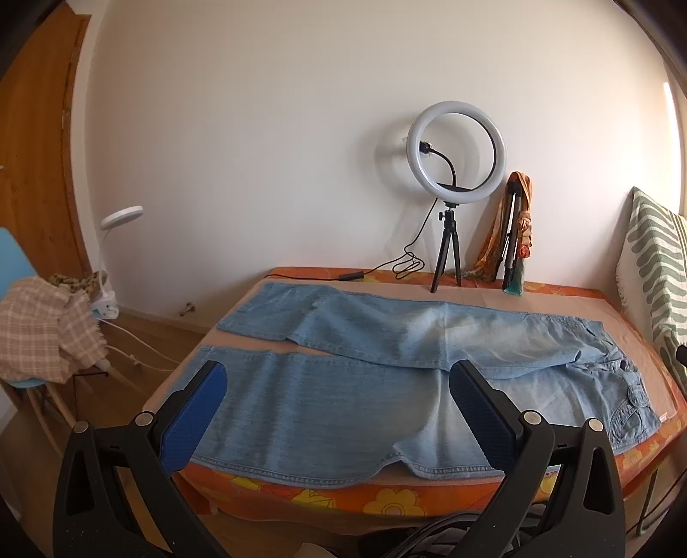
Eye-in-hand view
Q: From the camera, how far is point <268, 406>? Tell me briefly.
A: 34.4 centimetres, roughly.
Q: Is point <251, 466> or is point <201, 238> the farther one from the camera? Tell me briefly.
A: That would be point <201, 238>.
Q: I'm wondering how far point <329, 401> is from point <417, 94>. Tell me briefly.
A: 71.8 centimetres
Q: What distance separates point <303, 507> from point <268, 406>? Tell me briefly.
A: I get 16.0 centimetres.
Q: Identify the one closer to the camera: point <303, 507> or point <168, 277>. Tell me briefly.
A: Point <303, 507> is closer.
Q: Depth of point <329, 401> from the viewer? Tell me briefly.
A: That's 35.5 centimetres.
